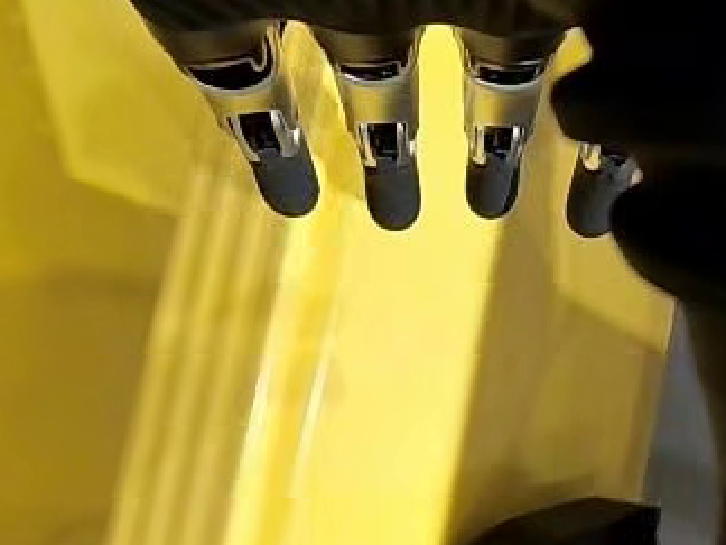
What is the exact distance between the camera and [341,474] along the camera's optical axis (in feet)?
0.663

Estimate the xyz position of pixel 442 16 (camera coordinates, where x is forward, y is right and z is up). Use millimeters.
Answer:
(89, 10, 31)

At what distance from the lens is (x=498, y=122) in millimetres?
140

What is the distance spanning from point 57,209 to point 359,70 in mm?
419

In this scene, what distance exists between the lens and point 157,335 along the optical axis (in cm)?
19.6

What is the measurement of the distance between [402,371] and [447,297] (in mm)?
32

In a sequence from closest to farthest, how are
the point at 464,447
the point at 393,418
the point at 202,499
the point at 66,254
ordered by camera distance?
the point at 202,499
the point at 393,418
the point at 464,447
the point at 66,254

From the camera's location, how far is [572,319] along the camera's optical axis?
0.306 metres

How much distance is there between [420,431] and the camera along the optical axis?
0.761 feet

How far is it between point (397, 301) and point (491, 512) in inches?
4.33

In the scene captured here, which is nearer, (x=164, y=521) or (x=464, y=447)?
(x=164, y=521)

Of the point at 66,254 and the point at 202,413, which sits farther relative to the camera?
the point at 66,254

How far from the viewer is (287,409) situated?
0.178 meters

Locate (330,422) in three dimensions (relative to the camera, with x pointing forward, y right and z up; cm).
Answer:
(19.6, -0.9, -4.3)

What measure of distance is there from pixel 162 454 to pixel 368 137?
0.100 meters

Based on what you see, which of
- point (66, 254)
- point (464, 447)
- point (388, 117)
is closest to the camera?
point (388, 117)

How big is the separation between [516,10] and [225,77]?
5.2 cm

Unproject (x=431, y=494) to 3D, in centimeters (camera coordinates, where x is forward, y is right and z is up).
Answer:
(24.1, 2.4, -7.9)

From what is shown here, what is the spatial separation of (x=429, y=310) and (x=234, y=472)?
0.290 feet

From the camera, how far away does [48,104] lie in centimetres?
49.4

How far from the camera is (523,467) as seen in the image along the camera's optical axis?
0.936ft

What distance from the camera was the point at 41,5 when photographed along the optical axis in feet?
1.622

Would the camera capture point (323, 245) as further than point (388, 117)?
Yes
